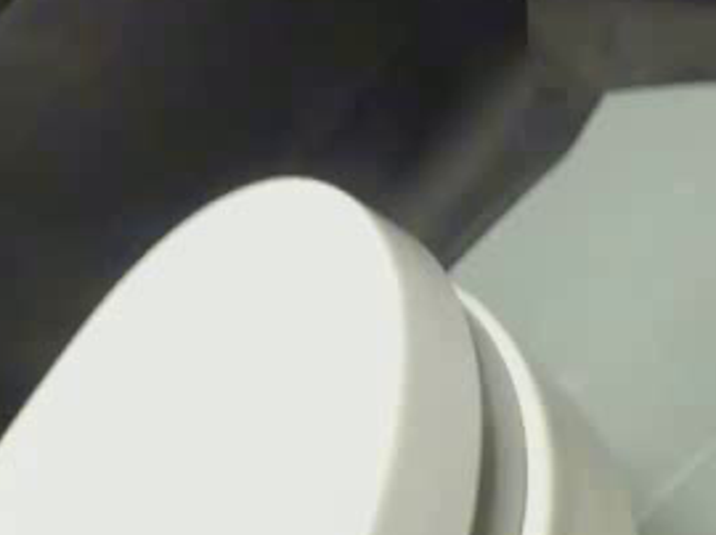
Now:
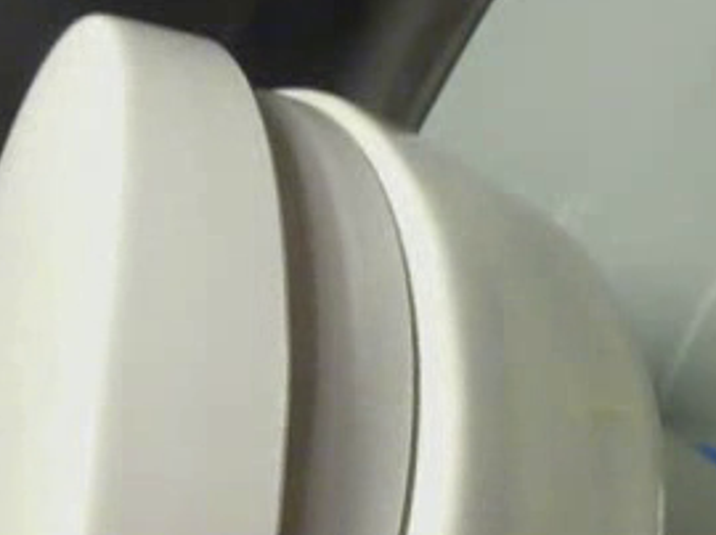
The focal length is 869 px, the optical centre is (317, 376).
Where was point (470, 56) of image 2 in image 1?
[511, 219]
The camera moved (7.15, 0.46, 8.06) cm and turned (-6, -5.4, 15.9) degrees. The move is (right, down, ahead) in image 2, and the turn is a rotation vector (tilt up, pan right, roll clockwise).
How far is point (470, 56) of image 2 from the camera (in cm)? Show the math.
Match in image 1: (511, 219)
Lens distortion: too large to triangulate
Depth ≈ 80.3 cm
